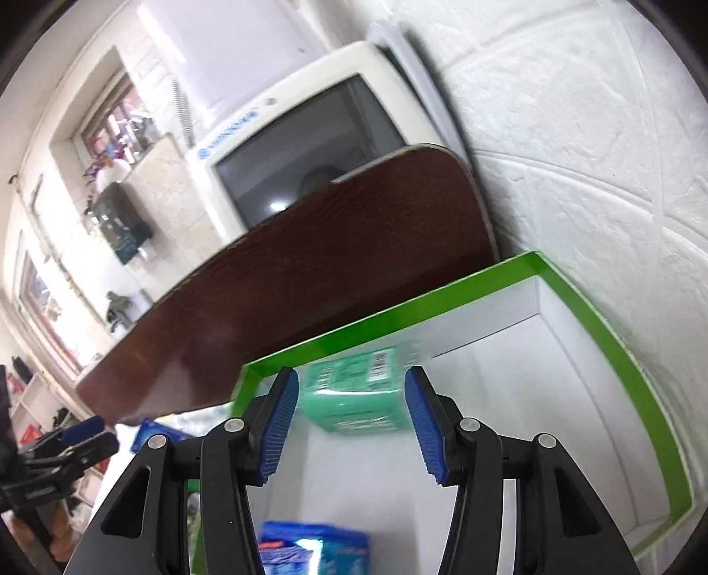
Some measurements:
<question>i need the depth for the spot at pixel <552, 156></question>
<answer>~0.097 meters</answer>
<question>How much extra distance from the camera does the spot at pixel <136, 203> have compared with the spot at pixel <185, 371>?</question>
<answer>~0.350 meters</answer>
<question>Guess how far the spot at pixel <184, 254> is from the lens.</question>
<answer>~0.747 meters</answer>
<question>For this image, determine the depth of the spot at pixel <411, 186>.</question>
<answer>~0.171 meters</answer>
<question>quick q: the spot at pixel <388, 475> under 0.09 meters from the cam?</question>
<answer>no</answer>
